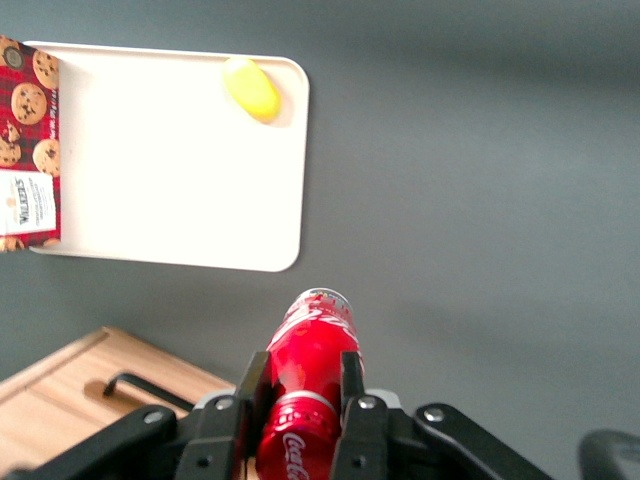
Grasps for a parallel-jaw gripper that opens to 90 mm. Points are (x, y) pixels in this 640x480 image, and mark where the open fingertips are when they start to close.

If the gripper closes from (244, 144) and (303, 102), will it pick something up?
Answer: No

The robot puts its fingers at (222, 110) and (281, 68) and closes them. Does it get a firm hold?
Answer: Yes

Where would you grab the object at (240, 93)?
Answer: [[233, 110], [275, 75]]

